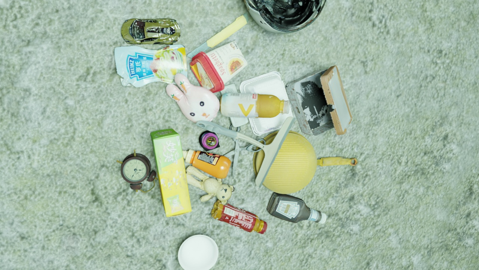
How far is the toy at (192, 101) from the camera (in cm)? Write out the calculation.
Edges: (167, 85), (216, 115)
True size ≈ 16.2 cm
Size in the image = √((216 - 167)² + (115 - 85)²) = 57 px
Focal length ≈ 340 px
Depth = focal length × true size / size in the image = 340 × 16.2 / 57 = 96.6 cm
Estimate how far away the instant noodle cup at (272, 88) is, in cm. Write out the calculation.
Edges: (258, 76), (275, 130)
True size ≈ 17.0 cm
Size in the image = √((275 - 258)² + (130 - 76)²) = 57 px
Depth = focal length × true size / size in the image = 340 × 17.0 / 57 = 101.4 cm
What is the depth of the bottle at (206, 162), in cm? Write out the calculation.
Edges: (182, 151), (229, 167)
True size ≈ 14.5 cm
Size in the image = √((229 - 182)² + (167 - 151)²) = 50 px
Depth = focal length × true size / size in the image = 340 × 14.5 / 50 = 98.6 cm
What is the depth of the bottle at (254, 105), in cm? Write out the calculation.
Edges: (220, 105), (289, 105)
True size ≈ 19.0 cm
Size in the image = 289 - 220 = 69 px
Depth = focal length × true size / size in the image = 340 × 19.0 / 69 = 93.6 cm
